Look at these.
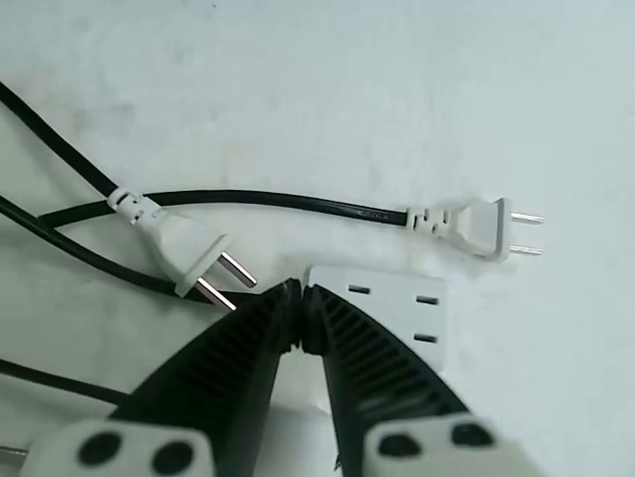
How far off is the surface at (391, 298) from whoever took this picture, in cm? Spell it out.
fifteen centimetres
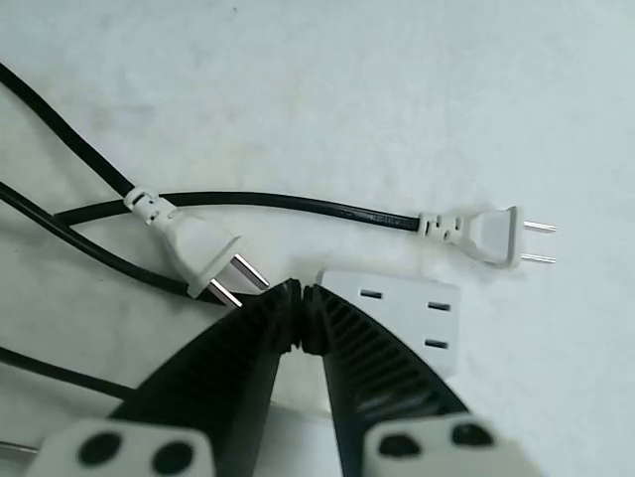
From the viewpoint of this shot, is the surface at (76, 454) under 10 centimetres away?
yes
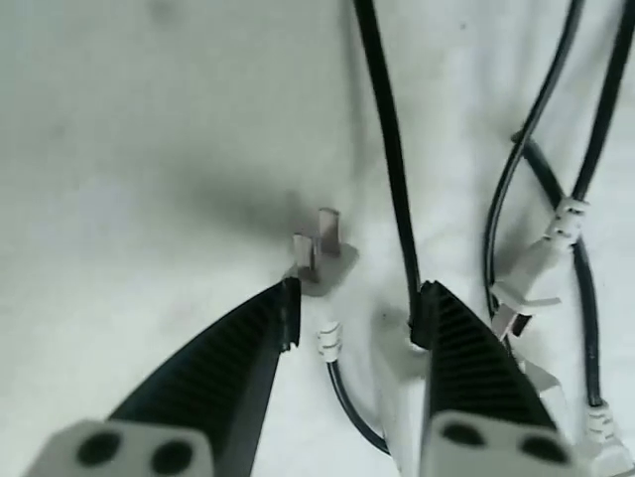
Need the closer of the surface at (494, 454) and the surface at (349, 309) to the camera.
the surface at (494, 454)
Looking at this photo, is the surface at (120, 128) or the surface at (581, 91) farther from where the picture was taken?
the surface at (581, 91)
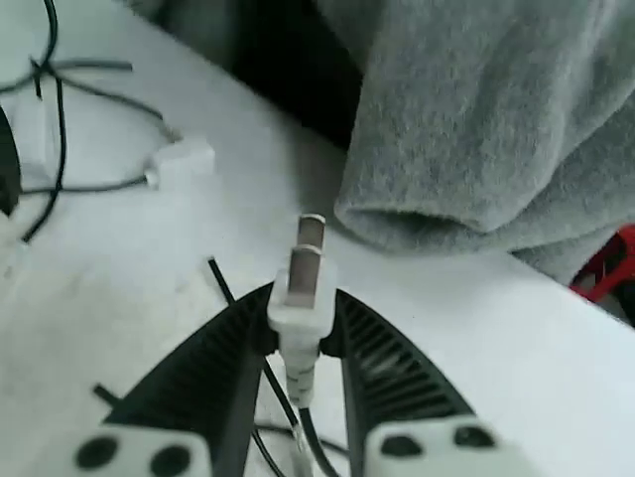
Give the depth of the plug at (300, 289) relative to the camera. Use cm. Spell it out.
twelve centimetres
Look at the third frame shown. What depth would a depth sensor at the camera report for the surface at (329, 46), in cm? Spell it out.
twelve centimetres
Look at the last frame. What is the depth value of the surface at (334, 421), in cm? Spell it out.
twenty-nine centimetres
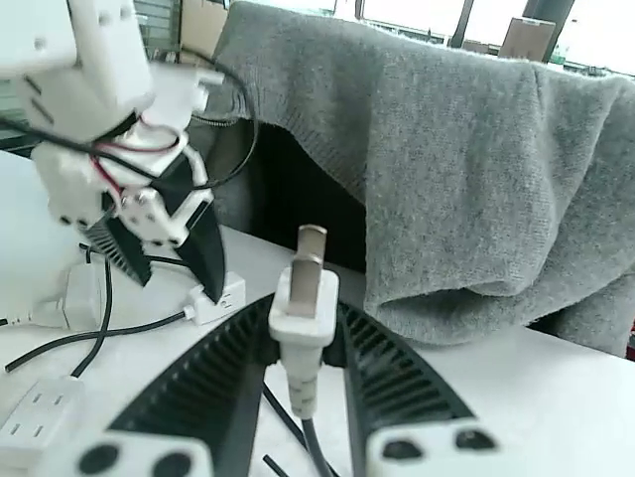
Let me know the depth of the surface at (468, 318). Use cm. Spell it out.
thirty-six centimetres
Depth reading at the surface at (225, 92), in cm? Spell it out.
forty-three centimetres
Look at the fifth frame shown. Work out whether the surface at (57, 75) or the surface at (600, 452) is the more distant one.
the surface at (600, 452)
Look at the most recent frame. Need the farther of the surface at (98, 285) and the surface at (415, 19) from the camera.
the surface at (415, 19)
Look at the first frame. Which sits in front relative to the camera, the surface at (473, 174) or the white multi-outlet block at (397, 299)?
the white multi-outlet block at (397, 299)
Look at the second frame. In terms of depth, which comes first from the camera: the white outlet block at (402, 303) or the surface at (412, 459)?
the surface at (412, 459)
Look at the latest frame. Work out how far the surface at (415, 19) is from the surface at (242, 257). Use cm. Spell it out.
two hundred thirty-one centimetres
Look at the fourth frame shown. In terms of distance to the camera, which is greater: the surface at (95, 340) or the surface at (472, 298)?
the surface at (472, 298)
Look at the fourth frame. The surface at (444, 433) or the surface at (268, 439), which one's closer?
the surface at (444, 433)
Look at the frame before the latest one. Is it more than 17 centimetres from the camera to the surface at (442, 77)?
yes
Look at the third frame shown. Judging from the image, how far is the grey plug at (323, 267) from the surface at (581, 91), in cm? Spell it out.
ten centimetres
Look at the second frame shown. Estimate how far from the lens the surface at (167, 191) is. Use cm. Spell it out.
sixteen centimetres
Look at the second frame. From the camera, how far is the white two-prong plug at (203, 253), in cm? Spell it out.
fourteen centimetres
